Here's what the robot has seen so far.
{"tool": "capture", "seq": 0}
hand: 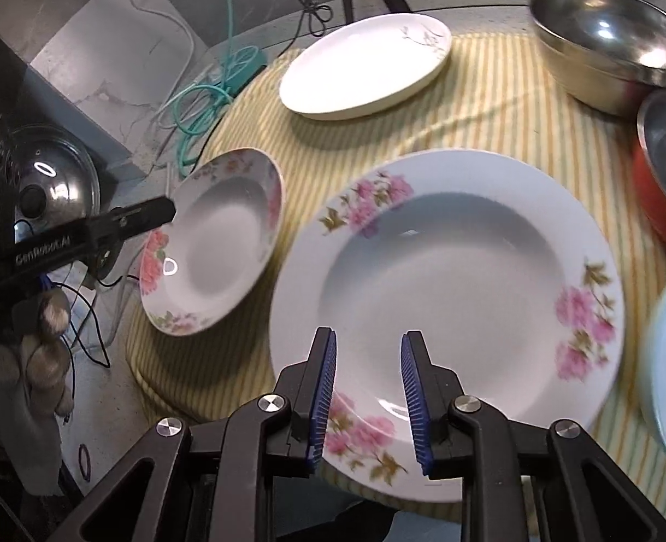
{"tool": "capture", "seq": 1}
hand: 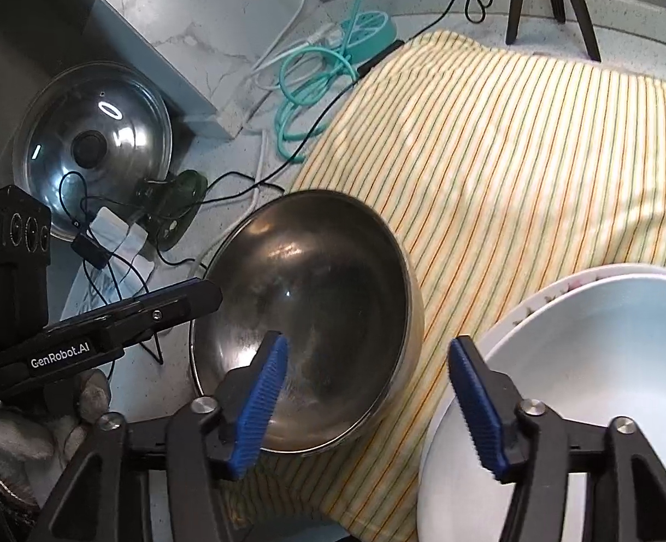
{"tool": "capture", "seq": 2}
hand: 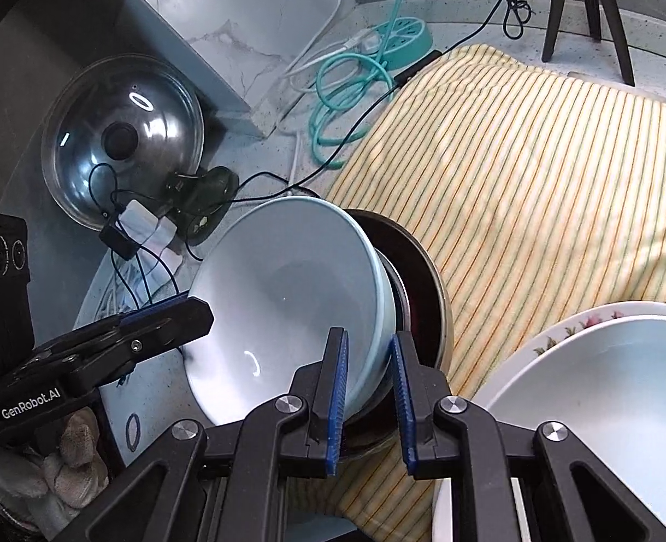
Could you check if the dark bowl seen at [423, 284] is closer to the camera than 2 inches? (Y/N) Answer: N
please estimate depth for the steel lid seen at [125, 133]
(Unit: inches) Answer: Around 16.8 inches
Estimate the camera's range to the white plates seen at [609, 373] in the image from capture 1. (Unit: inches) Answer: Around 4.4 inches
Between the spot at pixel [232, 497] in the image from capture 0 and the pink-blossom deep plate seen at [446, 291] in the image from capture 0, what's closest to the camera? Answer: The spot at pixel [232, 497] in the image from capture 0
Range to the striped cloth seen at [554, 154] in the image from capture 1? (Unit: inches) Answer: Around 7.4 inches
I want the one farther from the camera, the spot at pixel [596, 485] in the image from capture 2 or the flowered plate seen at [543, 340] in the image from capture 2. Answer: The flowered plate seen at [543, 340] in the image from capture 2
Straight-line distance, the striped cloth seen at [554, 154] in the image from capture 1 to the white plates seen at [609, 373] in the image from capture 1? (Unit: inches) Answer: Around 6.1 inches
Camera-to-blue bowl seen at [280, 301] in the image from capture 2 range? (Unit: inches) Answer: Around 6.8 inches
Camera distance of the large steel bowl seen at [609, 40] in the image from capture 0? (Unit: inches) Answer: Around 6.1 inches
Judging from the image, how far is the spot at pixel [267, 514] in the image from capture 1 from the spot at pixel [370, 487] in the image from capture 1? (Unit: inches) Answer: Around 5.3 inches
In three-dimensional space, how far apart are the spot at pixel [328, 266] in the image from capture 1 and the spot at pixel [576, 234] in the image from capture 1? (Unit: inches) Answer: Around 6.1 inches
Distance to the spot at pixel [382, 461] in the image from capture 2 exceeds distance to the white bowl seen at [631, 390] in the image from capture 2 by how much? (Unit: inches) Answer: Around 3.5 inches
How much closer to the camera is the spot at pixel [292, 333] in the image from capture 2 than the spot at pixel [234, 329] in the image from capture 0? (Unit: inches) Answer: 3.5 inches
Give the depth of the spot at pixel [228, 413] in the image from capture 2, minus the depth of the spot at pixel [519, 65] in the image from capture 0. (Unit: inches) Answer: -3.2 inches
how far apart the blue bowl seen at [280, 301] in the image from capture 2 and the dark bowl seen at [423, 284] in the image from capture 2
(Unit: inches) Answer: Around 2.9 inches
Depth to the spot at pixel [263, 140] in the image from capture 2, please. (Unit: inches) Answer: Around 19.4 inches
